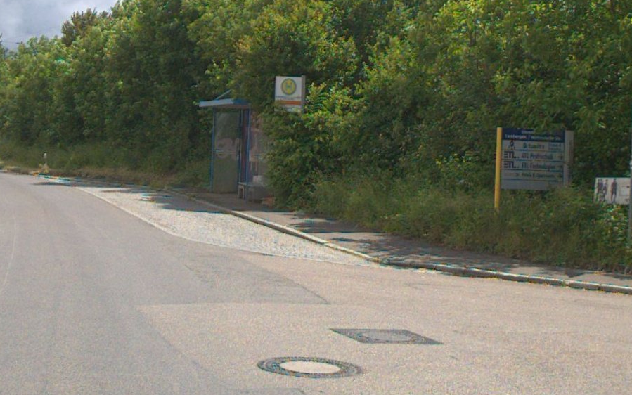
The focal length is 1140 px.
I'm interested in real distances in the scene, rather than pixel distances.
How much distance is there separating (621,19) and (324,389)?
16795 millimetres

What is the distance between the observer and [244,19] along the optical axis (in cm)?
3881

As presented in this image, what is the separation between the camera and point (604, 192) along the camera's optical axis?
20.0 m

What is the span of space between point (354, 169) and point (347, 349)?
1907 centimetres

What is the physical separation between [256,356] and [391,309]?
3.63 metres

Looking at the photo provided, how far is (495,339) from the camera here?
10.7 meters

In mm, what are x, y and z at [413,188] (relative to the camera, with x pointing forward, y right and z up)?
(24545, 2035, 190)

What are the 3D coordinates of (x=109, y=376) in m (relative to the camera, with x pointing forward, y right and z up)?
(7.78, -1.42, -1.17)

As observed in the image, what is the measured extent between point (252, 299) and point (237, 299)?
175mm

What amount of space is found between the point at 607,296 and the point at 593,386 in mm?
7802

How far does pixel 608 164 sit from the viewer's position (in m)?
21.3

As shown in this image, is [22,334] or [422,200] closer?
[22,334]

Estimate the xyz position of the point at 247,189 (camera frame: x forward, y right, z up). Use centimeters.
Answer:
(3239, -194, 22)

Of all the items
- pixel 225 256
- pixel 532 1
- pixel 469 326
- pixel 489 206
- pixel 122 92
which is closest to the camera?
pixel 469 326

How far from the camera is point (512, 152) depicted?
2114cm

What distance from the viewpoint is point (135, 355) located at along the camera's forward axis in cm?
870

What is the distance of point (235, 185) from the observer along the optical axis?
3740 cm

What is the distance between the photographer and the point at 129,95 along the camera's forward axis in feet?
156

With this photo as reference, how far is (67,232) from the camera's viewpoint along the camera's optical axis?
68.5 ft

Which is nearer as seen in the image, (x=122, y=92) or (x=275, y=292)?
(x=275, y=292)

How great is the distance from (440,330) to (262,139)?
21.5m

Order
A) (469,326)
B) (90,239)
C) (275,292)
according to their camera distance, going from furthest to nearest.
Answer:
(90,239) → (275,292) → (469,326)

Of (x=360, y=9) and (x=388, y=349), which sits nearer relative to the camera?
(x=388, y=349)
